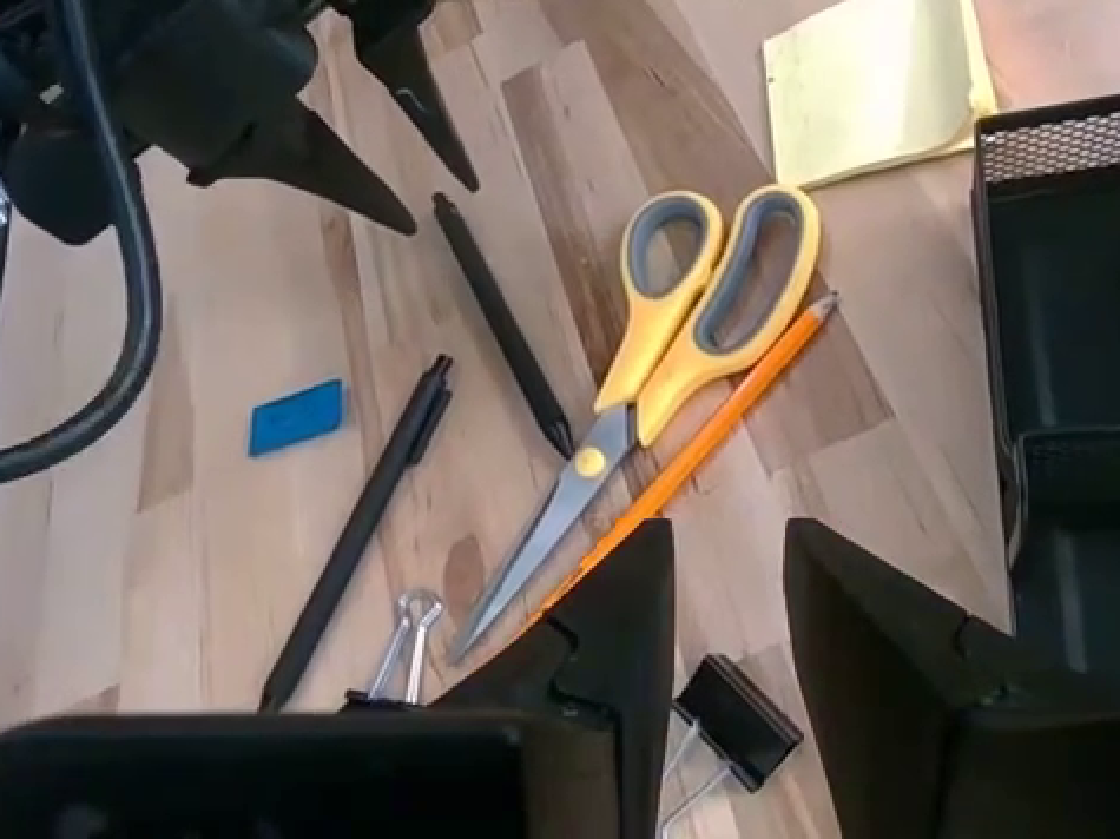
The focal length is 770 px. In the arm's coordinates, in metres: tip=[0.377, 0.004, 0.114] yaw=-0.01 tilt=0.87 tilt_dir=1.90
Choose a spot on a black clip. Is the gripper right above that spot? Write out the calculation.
Black clip: pixel (729, 715)
Where the gripper would land: (865, 655)
Offset right in the picture ≈ -0.037 m
Offset up in the picture ≈ -0.014 m
Picture right, in the arm's axes = (cos(yaw), sin(yaw)) = (cos(-0.01), sin(-0.01)) = (1.000, -0.010)
Picture up, in the arm's axes = (-sin(yaw), cos(yaw)) = (0.010, 1.000)
Move = offset right × picture right + offset up × picture up = -0.037 × (1.000, -0.010) + (-0.014) × (0.010, 1.000) = (-0.037, -0.014) m
Goal = tip + move = (0.377, 0.004) + (-0.037, -0.014) = (0.340, -0.010) m
Distance to move = √((-0.037)² + (-0.014)²) = 0.040 m
Lined up (within 0.02 m)? 0.040 ≥ 0.02, so no
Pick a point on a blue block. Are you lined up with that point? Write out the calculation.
Blue block: pixel (295, 415)
Where the gripper would land: (865, 655)
Offset right in the picture ≈ -0.213 m
Offset up in the picture ≈ 0.102 m
Picture right, in the arm's axes = (cos(yaw), sin(yaw)) = (cos(-0.01), sin(-0.01)) = (1.000, -0.010)
Picture up, in the arm's axes = (-sin(yaw), cos(yaw)) = (0.010, 1.000)
Move = offset right × picture right + offset up × picture up = -0.213 × (1.000, -0.010) + 0.102 × (0.010, 1.000) = (-0.212, 0.104) m
Goal = tip + move = (0.377, 0.004) + (-0.212, 0.104) = (0.165, 0.108) m
Distance to move = √((-0.212)² + 0.104²) = 0.236 m
Lined up (within 0.02 m)? 0.236 ≥ 0.02, so no
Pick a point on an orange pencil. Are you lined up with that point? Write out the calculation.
Orange pencil: pixel (689, 451)
Where the gripper would land: (865, 655)
Offset right in the picture ≈ -0.048 m
Offset up in the picture ≈ 0.065 m
Picture right, in the arm's axes = (cos(yaw), sin(yaw)) = (cos(-0.01), sin(-0.01)) = (1.000, -0.010)
Picture up, in the arm's axes = (-sin(yaw), cos(yaw)) = (0.010, 1.000)
Move = offset right × picture right + offset up × picture up = -0.048 × (1.000, -0.010) + 0.065 × (0.010, 1.000) = (-0.047, 0.065) m
Goal = tip + move = (0.377, 0.004) + (-0.047, 0.065) = (0.330, 0.069) m
Distance to move = √((-0.047)² + 0.065²) = 0.080 m
Lined up (within 0.02 m)? 0.080 ≥ 0.02, so no
